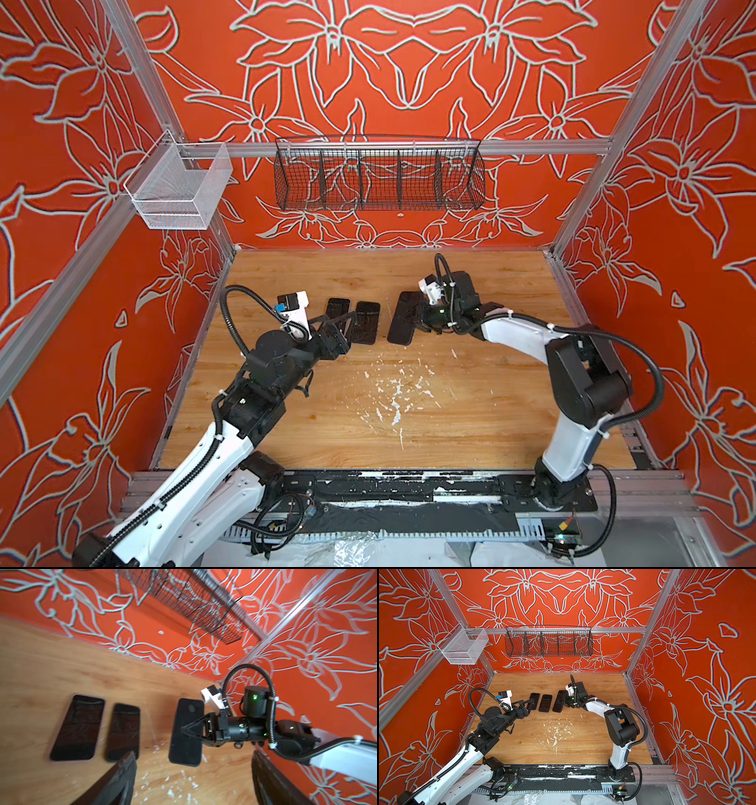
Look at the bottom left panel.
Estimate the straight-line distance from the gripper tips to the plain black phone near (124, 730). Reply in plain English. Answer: The separation between the fingertips and the plain black phone near (124, 730) measures 313 millimetres.
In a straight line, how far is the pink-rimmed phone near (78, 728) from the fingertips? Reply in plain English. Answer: The straight-line distance between the gripper tips and the pink-rimmed phone near (78, 728) is 317 millimetres.
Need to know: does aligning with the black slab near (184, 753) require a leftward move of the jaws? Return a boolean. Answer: true
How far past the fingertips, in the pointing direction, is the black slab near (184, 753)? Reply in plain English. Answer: The approach-axis offset between the TCP and the black slab near (184, 753) is 138 millimetres.
